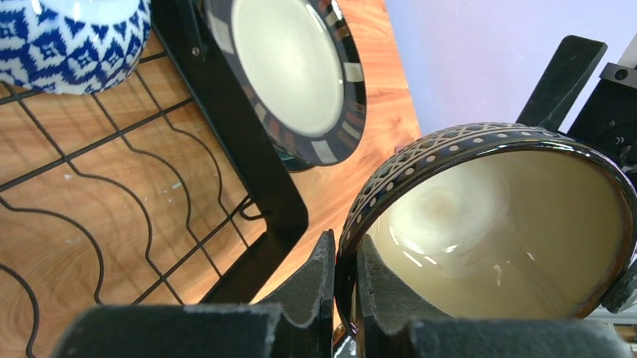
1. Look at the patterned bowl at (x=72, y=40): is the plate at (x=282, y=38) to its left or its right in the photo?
Right
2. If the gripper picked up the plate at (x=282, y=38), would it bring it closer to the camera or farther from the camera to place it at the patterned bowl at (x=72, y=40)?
Closer
